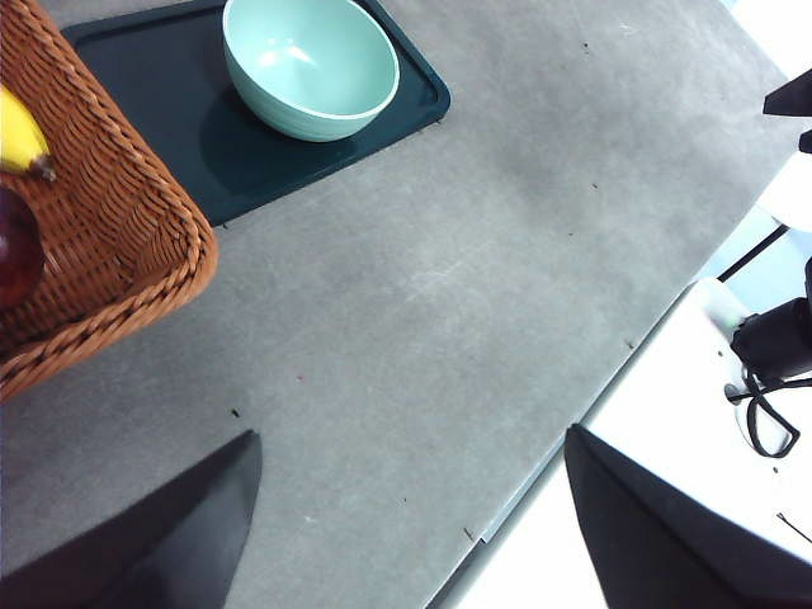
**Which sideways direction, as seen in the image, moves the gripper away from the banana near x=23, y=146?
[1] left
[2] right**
2

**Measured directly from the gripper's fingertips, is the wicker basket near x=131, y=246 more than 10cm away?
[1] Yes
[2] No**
1

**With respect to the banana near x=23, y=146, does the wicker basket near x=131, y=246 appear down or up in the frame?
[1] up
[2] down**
2

